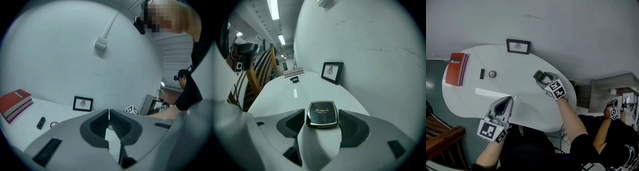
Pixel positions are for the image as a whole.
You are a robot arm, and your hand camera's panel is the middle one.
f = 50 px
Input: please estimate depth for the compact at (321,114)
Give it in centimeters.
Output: 9.2cm.
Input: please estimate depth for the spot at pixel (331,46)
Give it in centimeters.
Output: 24.3cm.
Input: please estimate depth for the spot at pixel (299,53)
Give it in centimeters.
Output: 127.5cm.
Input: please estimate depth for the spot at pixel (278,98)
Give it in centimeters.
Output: 19.1cm.
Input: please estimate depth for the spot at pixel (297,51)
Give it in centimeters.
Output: 150.7cm.
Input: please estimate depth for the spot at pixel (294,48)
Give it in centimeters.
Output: 249.7cm.
